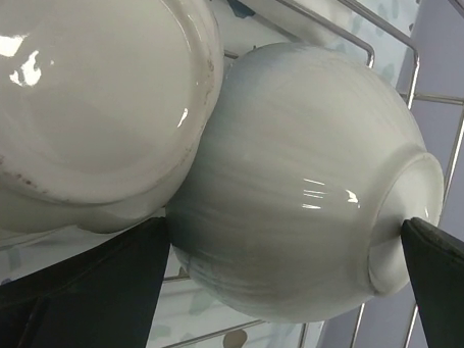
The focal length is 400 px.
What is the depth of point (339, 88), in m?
0.129
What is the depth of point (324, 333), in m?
0.302
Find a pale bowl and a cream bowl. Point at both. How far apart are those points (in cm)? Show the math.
Pale bowl: pixel (290, 184), depth ~ 11.7 cm
Cream bowl: pixel (65, 82), depth ~ 7.4 cm
Offset in the image plane ~ 4.6 cm
Depth offset = 11.7 - 7.4 = 4.3 cm
Straight-line distance = sqrt(offset in the image plane**2 + depth offset**2) = sqrt(4.6**2 + 4.3**2) = 6.3 cm
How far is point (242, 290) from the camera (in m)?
0.129
